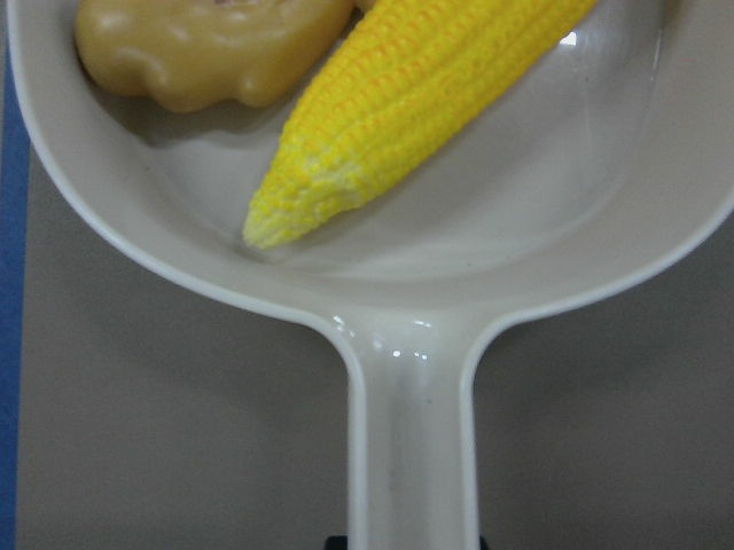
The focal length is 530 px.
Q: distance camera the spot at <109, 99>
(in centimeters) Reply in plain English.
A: Maybe 18.0 cm.
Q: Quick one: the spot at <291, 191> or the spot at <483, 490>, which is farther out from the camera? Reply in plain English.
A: The spot at <483, 490> sits farther back.
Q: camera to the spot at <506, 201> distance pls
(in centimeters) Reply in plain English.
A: That's 19.5 cm.
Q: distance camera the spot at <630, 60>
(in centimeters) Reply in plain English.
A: 19.7 cm or so.
